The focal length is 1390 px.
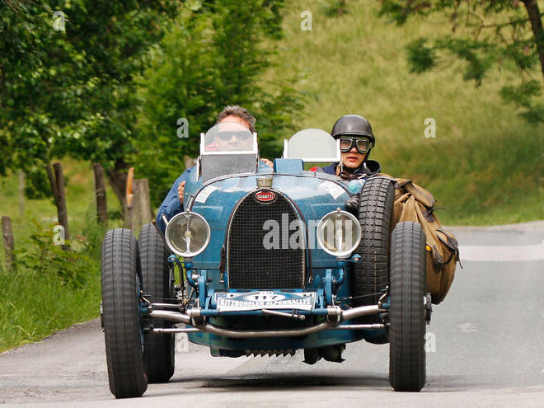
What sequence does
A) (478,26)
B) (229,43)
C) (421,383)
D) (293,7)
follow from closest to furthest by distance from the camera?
1. (421,383)
2. (229,43)
3. (478,26)
4. (293,7)

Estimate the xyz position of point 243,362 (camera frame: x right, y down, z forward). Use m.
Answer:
(-0.26, 1.42, 12.43)

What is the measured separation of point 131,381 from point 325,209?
1.81m

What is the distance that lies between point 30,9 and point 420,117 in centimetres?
3576

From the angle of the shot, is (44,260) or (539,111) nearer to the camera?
(44,260)

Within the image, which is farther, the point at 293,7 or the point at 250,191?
the point at 293,7

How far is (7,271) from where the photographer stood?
17.5 metres

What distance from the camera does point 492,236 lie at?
28.6 m

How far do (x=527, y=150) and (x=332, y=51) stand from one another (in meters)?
16.9

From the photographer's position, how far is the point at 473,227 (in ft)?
111

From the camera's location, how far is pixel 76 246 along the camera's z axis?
21830 millimetres

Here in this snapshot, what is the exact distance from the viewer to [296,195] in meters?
9.79

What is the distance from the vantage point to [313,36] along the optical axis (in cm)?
6394

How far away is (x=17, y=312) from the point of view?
14.7m

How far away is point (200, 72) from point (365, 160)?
36.8ft

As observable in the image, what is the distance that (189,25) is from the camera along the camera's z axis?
23.0 m

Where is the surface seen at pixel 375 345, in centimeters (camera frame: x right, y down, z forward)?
(105, 144, 1404)

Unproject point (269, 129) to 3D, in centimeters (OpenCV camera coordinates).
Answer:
(-5, -119, 2244)

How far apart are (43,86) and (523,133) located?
3034 centimetres

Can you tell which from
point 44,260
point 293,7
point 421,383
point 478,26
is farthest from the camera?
point 293,7

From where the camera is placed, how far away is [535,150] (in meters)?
46.3

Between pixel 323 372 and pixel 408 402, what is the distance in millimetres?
3125
